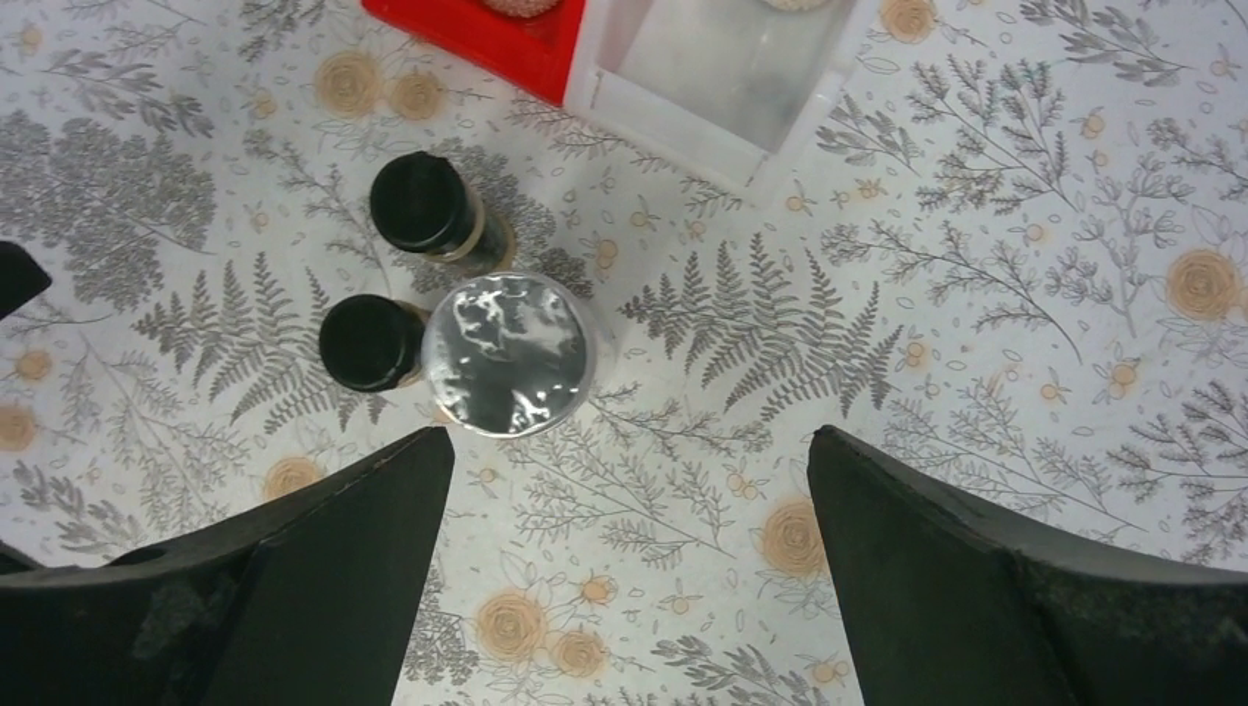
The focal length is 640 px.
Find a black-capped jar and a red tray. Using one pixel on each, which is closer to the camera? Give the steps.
Black-capped jar: pixel (434, 221), depth ~ 25.8 cm
Red tray: pixel (517, 47), depth ~ 31.8 cm
Compare the depths: 25.8 < 31.8
Answer: black-capped jar
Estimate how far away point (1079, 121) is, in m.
0.354
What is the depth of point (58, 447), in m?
0.372
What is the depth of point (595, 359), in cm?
21.5
